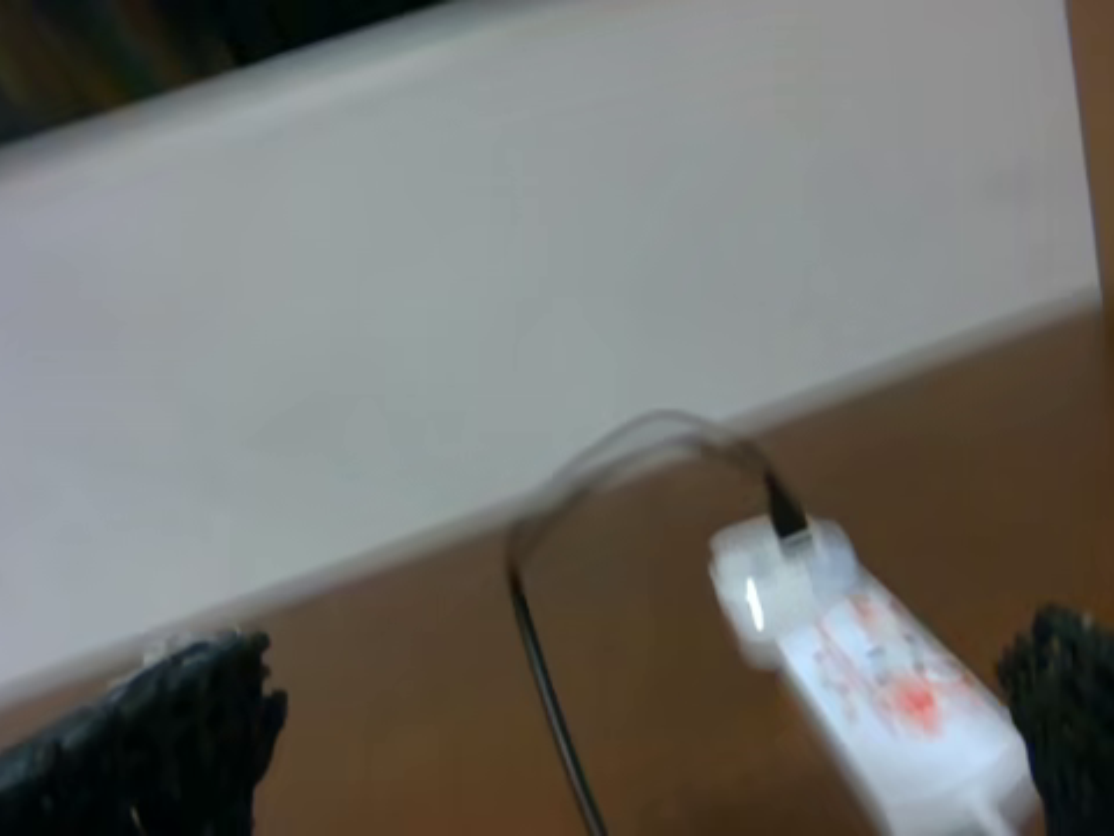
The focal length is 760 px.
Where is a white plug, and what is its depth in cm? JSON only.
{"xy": [922, 739], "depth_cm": 28.3}
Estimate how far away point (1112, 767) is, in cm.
6.9
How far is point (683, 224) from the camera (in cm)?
60.6
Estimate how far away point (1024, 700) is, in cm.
8.4
